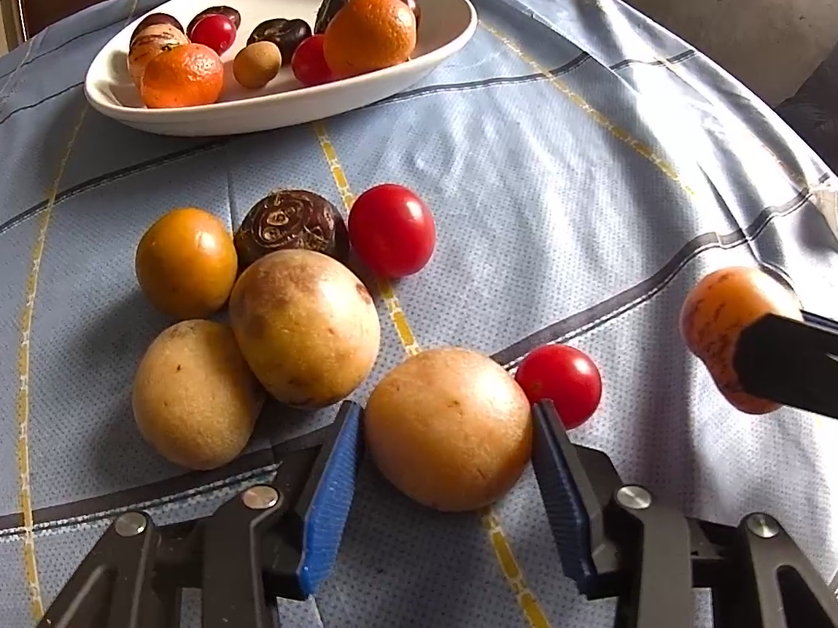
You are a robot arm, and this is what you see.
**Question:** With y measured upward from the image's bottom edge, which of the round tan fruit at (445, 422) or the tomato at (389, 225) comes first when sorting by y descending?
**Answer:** The tomato

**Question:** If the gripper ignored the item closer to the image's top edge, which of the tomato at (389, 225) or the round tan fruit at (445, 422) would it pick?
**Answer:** The round tan fruit

